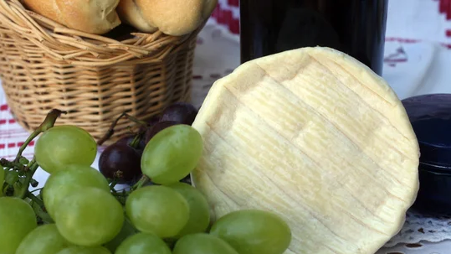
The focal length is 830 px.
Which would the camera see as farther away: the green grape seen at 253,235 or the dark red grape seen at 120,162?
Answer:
The dark red grape.
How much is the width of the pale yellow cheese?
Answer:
107 mm.
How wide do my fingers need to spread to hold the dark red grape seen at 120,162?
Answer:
21 mm.
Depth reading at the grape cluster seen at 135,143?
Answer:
433 mm.
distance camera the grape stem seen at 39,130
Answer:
376 mm.
